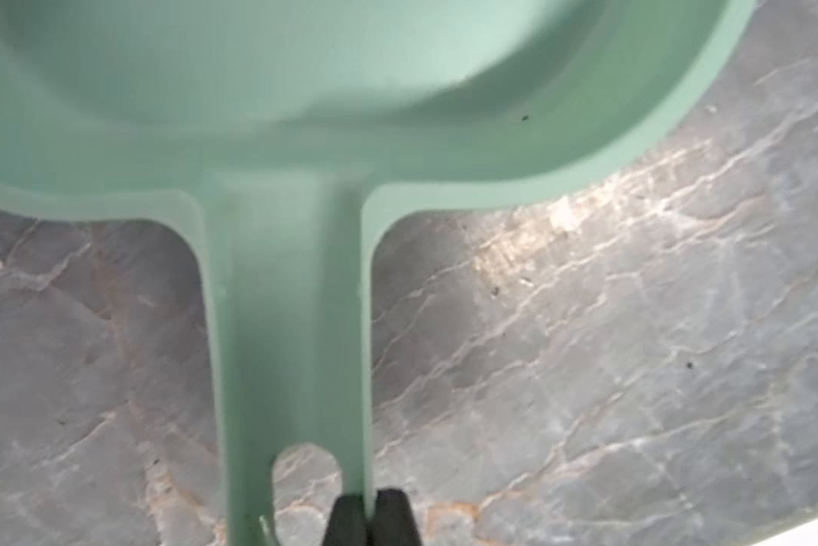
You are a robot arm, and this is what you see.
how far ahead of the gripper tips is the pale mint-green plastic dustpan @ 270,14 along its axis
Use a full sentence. In the gripper's forward direction, the gap from the tips to the pale mint-green plastic dustpan @ 270,14 measures 4.9 cm.
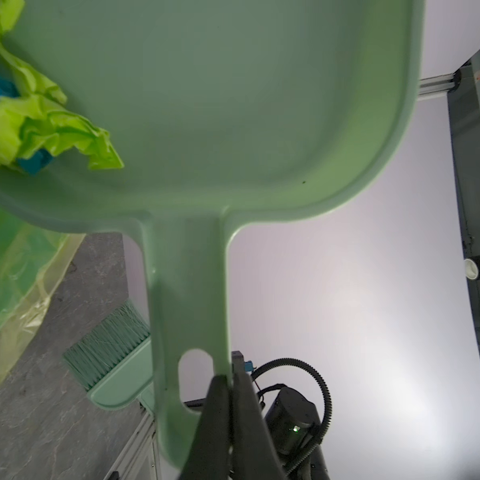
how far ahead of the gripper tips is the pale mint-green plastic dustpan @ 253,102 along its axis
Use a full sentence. In the gripper's forward direction, the gap from the tips to the pale mint-green plastic dustpan @ 253,102 measures 5.2 cm.
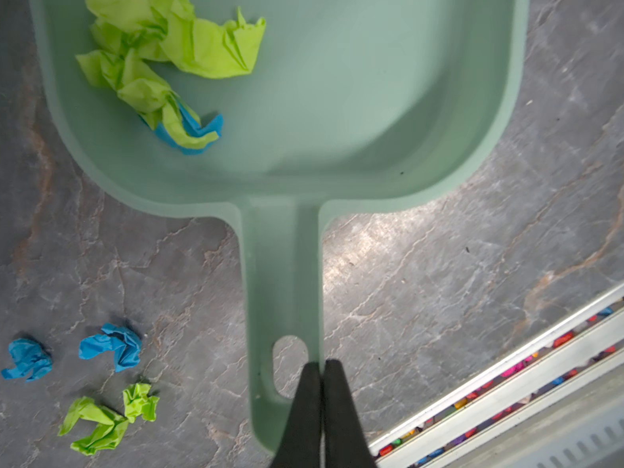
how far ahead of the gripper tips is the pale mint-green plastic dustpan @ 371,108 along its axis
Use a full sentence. In the gripper's forward direction, the gap from the tips to the pale mint-green plastic dustpan @ 371,108 measures 5.8 cm.
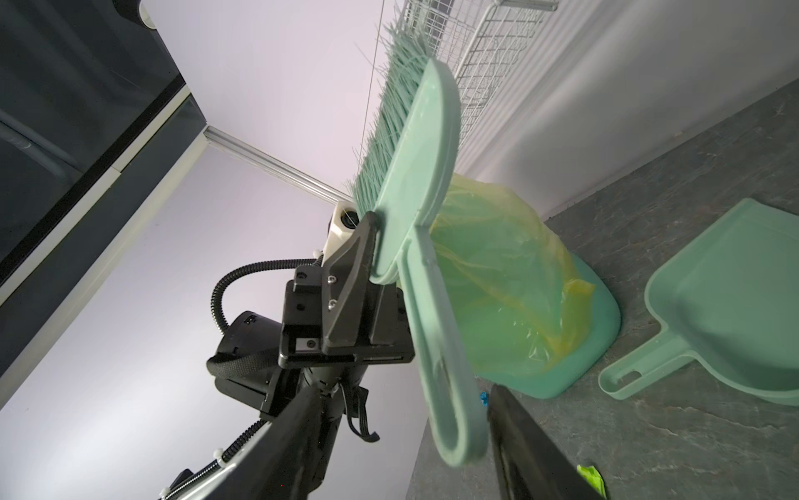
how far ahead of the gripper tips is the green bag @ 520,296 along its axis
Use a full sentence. In the gripper's forward direction, the gap from the tips to the green bag @ 520,296 measures 16.8 cm.
